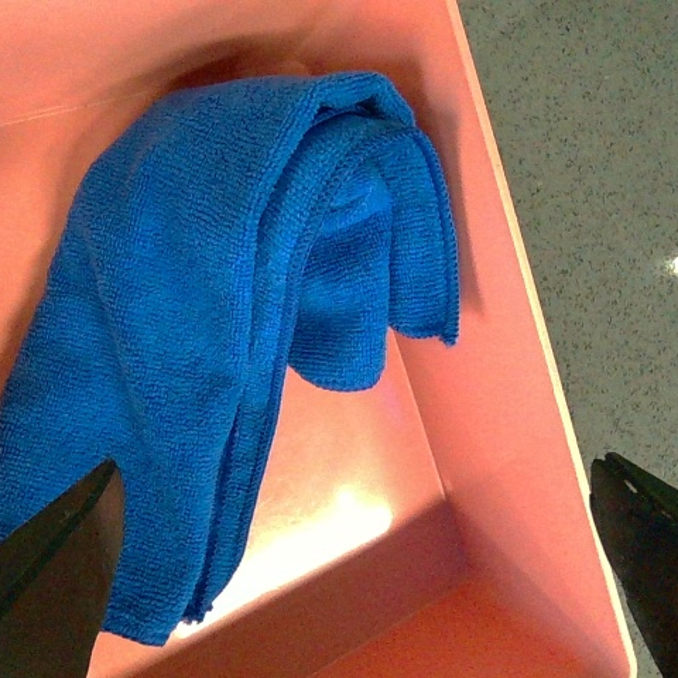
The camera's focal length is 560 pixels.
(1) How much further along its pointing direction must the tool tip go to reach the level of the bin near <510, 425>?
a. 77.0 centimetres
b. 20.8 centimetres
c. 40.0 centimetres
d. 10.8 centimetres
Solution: d
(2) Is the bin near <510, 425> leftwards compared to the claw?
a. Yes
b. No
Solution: b
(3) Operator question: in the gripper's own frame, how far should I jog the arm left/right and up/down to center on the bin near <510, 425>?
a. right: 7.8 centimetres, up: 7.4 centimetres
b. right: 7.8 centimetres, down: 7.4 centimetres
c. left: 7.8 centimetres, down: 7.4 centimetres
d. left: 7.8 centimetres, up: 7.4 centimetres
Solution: b
